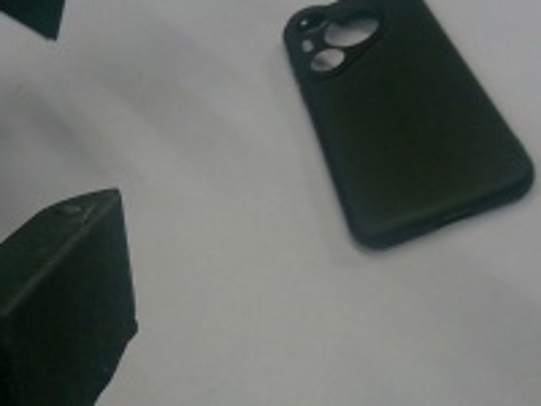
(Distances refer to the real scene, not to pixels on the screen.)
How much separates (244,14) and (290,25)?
0.055 m

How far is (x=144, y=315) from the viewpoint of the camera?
0.841ft

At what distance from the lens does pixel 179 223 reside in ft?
0.929

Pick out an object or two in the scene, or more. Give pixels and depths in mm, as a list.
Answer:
- case (412, 112): 262 mm

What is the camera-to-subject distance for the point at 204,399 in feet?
0.727

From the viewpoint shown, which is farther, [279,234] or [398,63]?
[398,63]

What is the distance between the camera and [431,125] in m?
0.253

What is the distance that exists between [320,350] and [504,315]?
0.068 metres

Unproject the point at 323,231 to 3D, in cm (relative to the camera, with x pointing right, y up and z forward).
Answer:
(2.3, -1.2, 25.1)

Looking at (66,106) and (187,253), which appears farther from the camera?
(66,106)

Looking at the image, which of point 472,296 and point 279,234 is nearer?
point 472,296

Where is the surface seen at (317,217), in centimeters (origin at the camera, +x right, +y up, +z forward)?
(2.1, -0.7, 25.6)

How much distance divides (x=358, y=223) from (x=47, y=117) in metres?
0.229

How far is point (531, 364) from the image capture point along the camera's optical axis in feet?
0.610

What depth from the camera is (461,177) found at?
9.08 inches

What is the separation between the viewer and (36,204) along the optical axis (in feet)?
1.075

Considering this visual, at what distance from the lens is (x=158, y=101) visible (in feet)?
1.144

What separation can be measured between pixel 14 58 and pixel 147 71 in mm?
126
